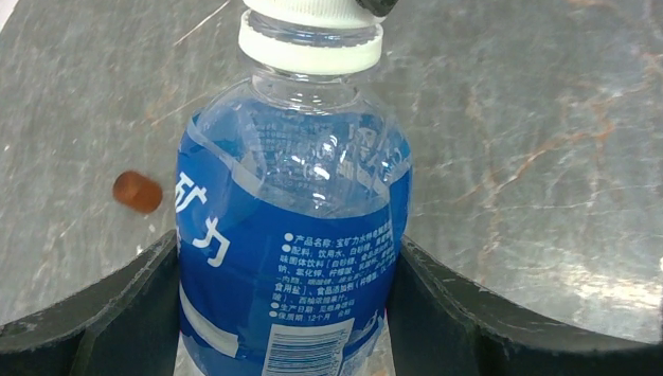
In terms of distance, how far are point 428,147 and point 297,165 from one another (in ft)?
0.806

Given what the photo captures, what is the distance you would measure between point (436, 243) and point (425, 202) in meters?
0.029

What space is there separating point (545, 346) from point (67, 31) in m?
0.584

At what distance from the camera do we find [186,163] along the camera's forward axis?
0.364 ft

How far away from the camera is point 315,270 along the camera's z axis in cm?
10.0

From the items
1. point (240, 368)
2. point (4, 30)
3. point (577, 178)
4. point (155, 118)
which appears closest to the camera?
point (240, 368)

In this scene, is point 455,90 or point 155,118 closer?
point 455,90

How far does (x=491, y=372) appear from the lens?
7.1cm

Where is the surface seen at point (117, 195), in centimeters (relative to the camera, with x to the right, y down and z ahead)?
(-17.2, 0.6, 35.4)

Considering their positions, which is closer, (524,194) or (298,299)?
(298,299)

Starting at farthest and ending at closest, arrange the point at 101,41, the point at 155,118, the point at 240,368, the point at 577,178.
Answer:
the point at 101,41
the point at 155,118
the point at 577,178
the point at 240,368

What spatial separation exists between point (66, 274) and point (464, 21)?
389 millimetres

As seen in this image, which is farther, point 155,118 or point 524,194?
point 155,118

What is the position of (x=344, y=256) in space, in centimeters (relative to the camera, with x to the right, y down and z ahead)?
(0.3, 1.5, 10.0)

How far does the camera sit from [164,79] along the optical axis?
16.74 inches

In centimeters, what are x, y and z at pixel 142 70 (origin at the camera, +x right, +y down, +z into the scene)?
(-18.8, -11.7, 43.9)

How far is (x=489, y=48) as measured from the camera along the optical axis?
1.123ft

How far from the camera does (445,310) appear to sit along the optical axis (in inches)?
3.57

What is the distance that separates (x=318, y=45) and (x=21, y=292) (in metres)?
0.423

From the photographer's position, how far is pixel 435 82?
0.344 m

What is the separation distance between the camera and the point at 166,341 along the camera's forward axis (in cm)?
11.2

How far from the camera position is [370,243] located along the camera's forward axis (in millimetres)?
102
